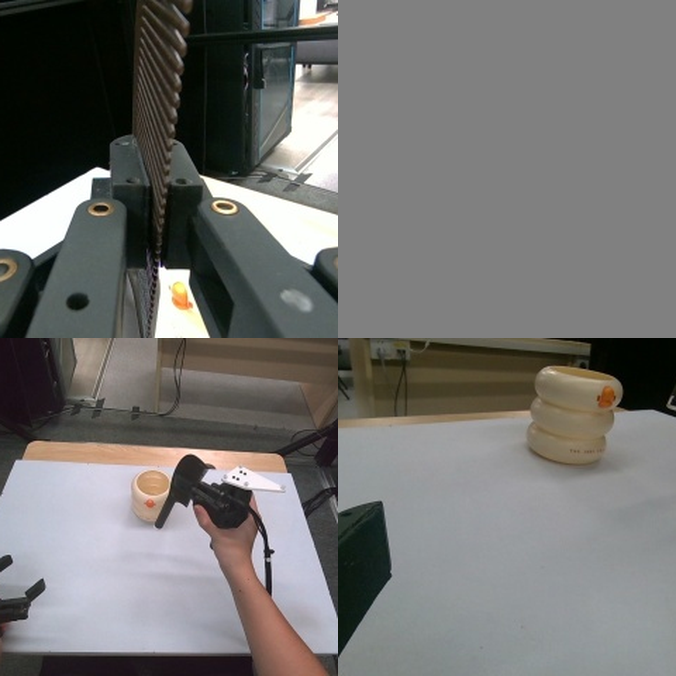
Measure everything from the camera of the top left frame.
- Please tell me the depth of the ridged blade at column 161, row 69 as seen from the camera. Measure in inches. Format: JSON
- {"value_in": 2.9}
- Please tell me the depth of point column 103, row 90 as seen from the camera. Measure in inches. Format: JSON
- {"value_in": 54.4}
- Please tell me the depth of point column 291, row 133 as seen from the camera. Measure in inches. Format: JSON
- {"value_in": 90.7}
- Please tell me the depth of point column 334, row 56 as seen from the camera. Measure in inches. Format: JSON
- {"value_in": 117.5}
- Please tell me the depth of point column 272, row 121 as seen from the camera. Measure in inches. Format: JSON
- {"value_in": 74.2}
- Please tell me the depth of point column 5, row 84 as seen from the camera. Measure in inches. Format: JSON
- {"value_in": 42.0}
